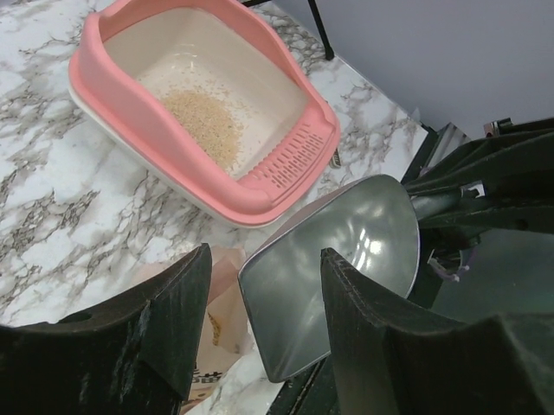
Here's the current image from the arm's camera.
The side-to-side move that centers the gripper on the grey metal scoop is 6.1 centimetres right.
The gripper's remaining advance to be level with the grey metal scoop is 5.0 centimetres.
